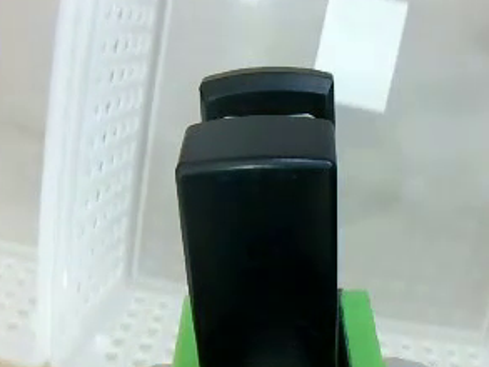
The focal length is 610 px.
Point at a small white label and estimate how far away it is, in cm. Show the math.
Location: (362, 22)
Endpoints: (321, 41), (396, 57)
Apparent span = sqrt((396 - 321)**2 + (57 - 41)**2) = 77 px
Actual span ~ 3.4 cm
Depth = focal length * actual span / apparent span = 610 * 3.4 / 77 = 26.9 cm
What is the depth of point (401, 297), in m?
0.288
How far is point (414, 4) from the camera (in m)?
0.260
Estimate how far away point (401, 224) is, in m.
0.281
